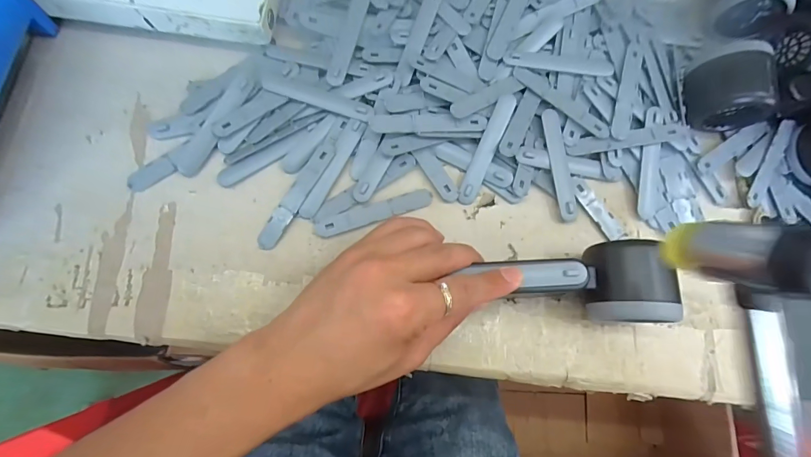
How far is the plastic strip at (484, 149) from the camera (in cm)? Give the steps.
Edges: (510, 94), (462, 204)
Real size ≈ 9.8 cm
Size in pixels = √((510 − 462)² + (204 − 94)²) = 120 px
Focal length ≈ 370 px
Distance from the camera = focal length × real size ÷ size in pixels = 370 × 9.8 ÷ 120 = 30.2 cm
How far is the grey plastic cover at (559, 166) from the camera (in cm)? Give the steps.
Edges: (547, 108), (571, 221)
Real size ≈ 9.6 cm
Size in pixels = √((571 − 547)² + (221 − 108)²) = 116 px
Distance from the camera = focal length × real size ÷ size in pixels = 370 × 9.6 ÷ 116 = 30.6 cm
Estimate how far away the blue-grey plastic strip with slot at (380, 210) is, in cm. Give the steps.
Edges: (314, 231), (431, 194)
Real size ≈ 9.9 cm
Size in pixels = √((431 − 314)² + (231 − 194)²) = 123 px
Distance from the camera = focal length × real size ÷ size in pixels = 370 × 9.9 ÷ 123 = 29.8 cm
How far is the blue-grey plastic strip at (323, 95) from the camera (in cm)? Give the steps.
Edges: (261, 78), (372, 115)
Real size ≈ 9.7 cm
Size in pixels = √((372 − 261)² + (115 − 78)²) = 117 px
Distance from the camera = focal length × real size ÷ size in pixels = 370 × 9.7 ÷ 117 = 30.7 cm
